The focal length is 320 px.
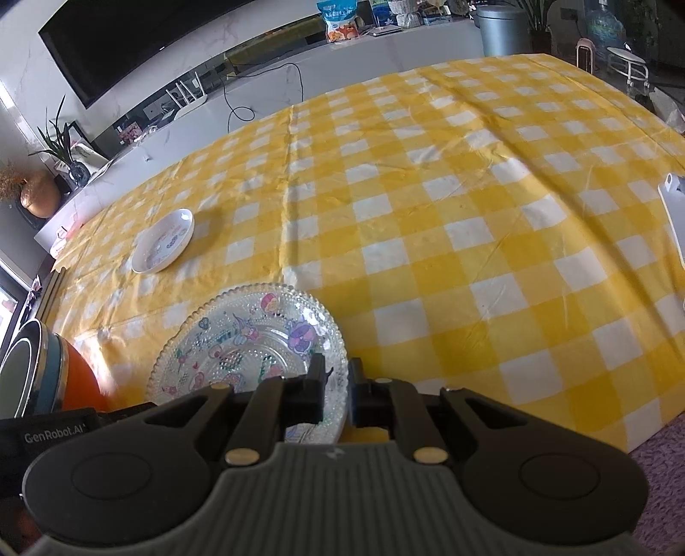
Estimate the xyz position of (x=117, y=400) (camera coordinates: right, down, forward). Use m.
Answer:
(-0.200, 0.102, 0.228)

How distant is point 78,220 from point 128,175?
0.55 m

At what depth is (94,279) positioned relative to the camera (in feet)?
1.26

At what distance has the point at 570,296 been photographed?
6.36 inches

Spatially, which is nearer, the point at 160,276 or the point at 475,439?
the point at 475,439

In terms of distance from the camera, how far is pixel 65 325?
1.131ft

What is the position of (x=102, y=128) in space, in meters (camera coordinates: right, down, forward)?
(-1.468, -0.996, 1.414)

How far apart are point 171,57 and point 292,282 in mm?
1783

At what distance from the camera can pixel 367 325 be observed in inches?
7.86

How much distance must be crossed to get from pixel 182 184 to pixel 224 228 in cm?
20.3

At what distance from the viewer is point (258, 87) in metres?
1.26

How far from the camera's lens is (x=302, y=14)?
46.33 inches

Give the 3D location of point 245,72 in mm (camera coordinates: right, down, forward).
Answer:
(-479, -1135, 1357)

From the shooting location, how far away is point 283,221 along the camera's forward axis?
0.29 meters

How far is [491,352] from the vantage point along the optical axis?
16.3cm

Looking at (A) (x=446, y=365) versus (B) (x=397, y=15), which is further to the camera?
(B) (x=397, y=15)

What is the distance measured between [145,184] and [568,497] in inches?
27.59

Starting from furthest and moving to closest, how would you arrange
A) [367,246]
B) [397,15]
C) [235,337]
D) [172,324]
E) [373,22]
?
1. [373,22]
2. [397,15]
3. [172,324]
4. [367,246]
5. [235,337]

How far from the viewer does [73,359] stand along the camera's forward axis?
19.5cm

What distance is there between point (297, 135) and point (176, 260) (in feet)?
0.76

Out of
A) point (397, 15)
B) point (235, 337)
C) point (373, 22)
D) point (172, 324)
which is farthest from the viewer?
point (373, 22)

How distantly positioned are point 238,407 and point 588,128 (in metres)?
0.41

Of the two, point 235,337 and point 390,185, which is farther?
point 390,185
